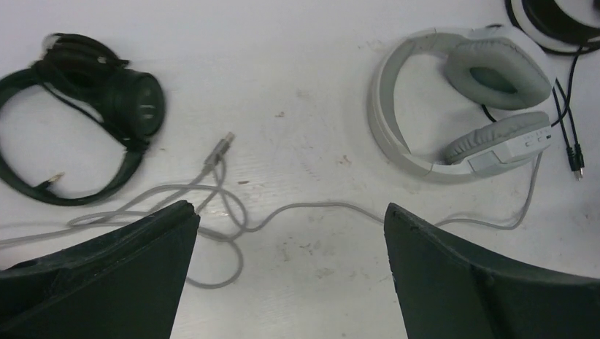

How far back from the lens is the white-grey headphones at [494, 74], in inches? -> 14.7 inches.
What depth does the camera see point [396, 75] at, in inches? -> 15.4 inches.
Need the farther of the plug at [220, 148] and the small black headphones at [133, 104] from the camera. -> The plug.
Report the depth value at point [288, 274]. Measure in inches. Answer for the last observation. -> 14.1 inches.
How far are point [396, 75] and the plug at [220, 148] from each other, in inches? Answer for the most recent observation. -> 9.1 inches.
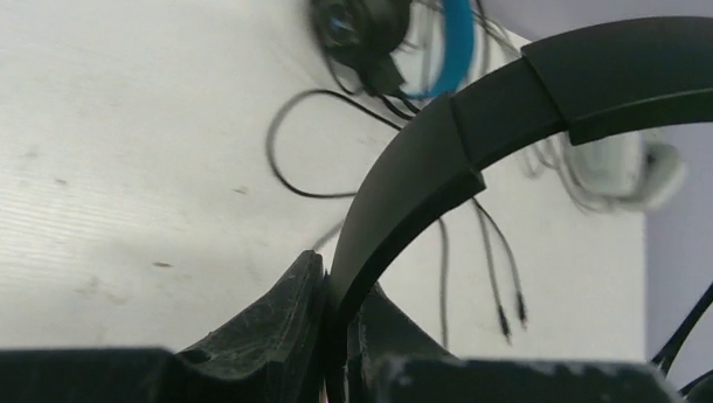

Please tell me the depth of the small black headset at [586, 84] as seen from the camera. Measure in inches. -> 2.8 inches.
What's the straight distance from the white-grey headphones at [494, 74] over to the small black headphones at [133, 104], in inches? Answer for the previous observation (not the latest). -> 15.8 inches.
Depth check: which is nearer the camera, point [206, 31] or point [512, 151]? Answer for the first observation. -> Point [512, 151].
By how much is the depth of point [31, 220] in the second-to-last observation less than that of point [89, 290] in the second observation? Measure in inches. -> 2.1 inches.
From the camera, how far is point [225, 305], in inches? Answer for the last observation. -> 17.0 inches.
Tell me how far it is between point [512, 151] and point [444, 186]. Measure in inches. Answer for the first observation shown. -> 3.9 inches.
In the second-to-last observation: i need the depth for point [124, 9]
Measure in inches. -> 14.5 inches.
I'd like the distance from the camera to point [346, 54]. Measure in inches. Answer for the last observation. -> 18.7 inches.
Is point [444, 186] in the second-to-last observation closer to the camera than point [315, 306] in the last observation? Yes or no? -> No.
